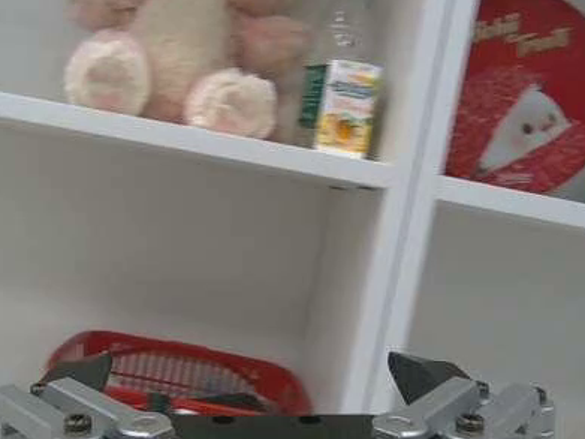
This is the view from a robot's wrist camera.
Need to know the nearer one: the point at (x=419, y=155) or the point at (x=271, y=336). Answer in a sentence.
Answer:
The point at (x=419, y=155) is the nearer one.
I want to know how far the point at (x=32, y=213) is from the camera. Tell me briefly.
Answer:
Somewhere near 24.6 in.
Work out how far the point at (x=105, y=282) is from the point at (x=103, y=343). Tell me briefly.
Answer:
Straight line: 2.7 in.
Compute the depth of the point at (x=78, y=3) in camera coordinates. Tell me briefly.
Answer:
Close to 20.4 in.
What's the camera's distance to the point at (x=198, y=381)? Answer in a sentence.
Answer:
The camera is 25.5 in from the point at (x=198, y=381).
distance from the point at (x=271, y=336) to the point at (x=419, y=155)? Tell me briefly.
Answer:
Somewhere around 12.3 in.
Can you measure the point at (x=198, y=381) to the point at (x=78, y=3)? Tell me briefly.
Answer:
Roughly 16.2 in.
